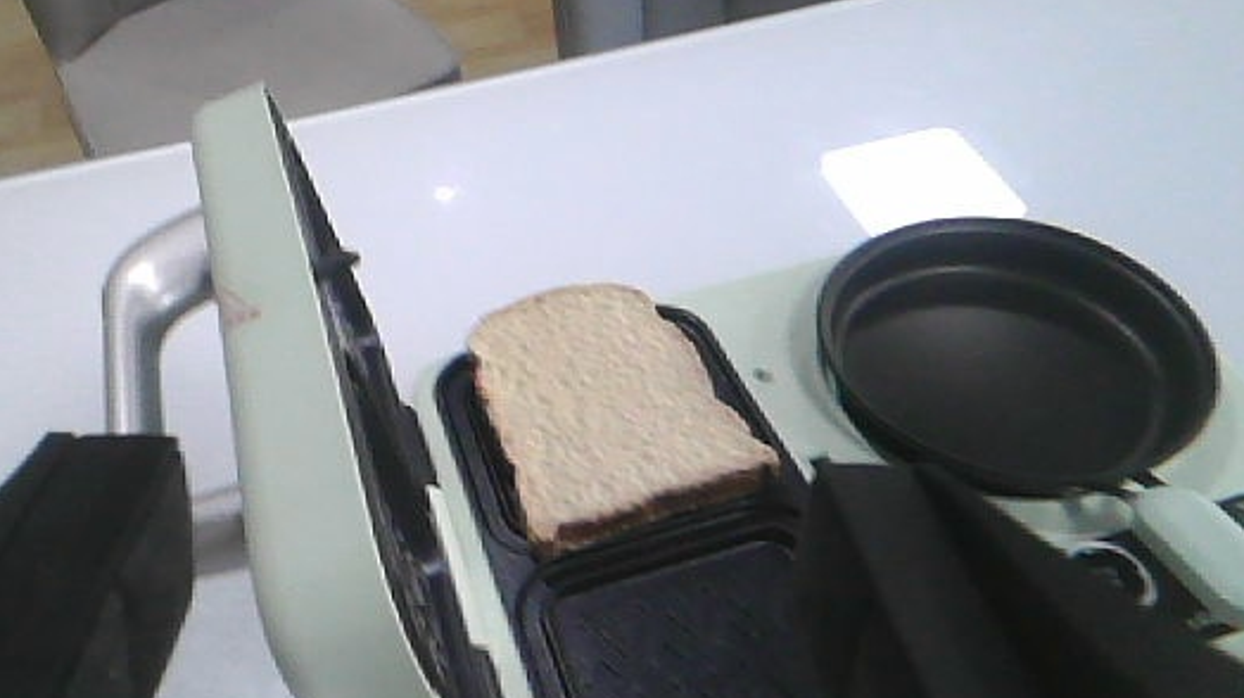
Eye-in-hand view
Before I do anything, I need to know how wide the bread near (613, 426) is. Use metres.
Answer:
Best guess: 0.096m.
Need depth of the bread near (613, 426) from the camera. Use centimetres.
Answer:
About 50.1cm from the camera.
